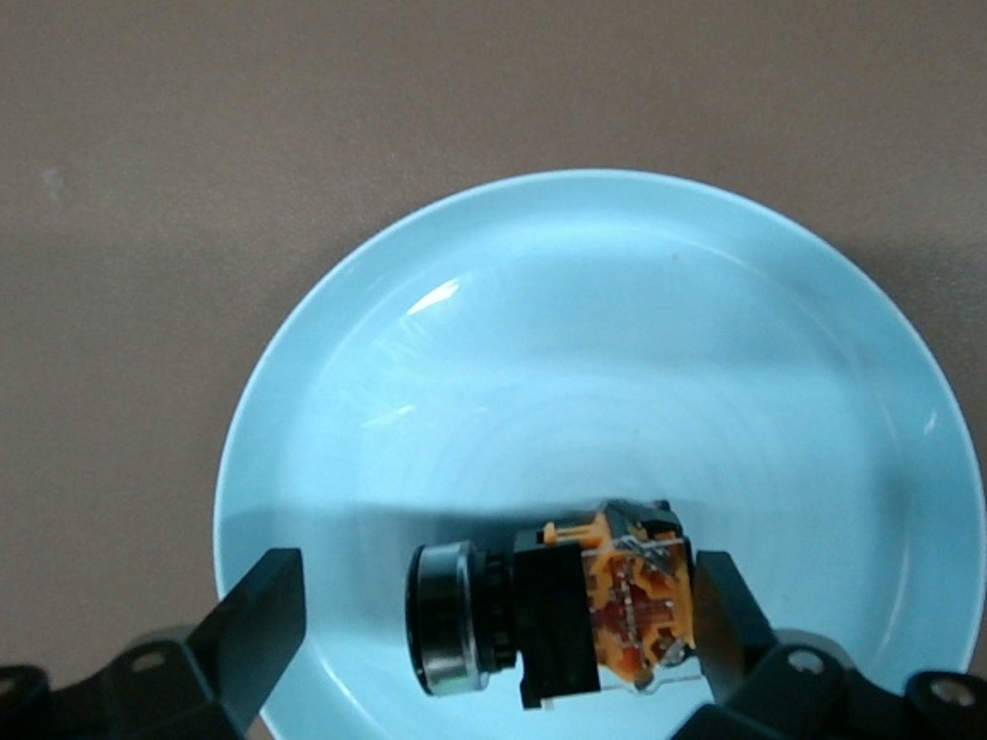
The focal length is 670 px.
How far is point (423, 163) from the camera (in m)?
0.171
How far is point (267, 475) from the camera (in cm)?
16.5
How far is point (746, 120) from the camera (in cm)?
16.7
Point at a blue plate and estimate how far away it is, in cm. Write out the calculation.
Position in the image: (572, 339)
Edges: (223, 459), (972, 450)
Size in pixels = √((972 − 223)² + (459 − 450)²) = 749 px
True size ≈ 17.7 cm
Distance from the camera = focal length × true size ÷ size in pixels = 670 × 17.7 ÷ 749 = 15.8 cm
